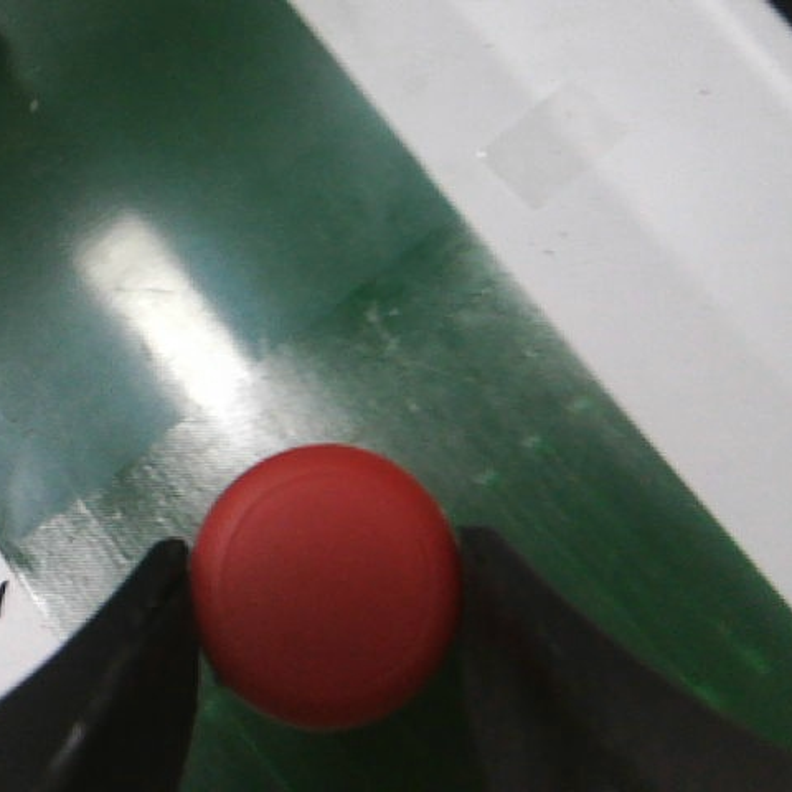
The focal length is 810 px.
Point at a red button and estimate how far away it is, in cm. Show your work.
Position in the image: (325, 560)
Endpoints: (325, 446), (325, 728)
Span in pixels = 728 - 446 = 282 px
Actual span ≈ 3.6 cm
Distance from the camera = focal length * actual span / span in pixels = 810 * 3.6 / 282 = 10.3 cm
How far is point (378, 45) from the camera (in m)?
0.30
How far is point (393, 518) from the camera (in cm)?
10.8
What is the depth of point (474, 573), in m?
0.10
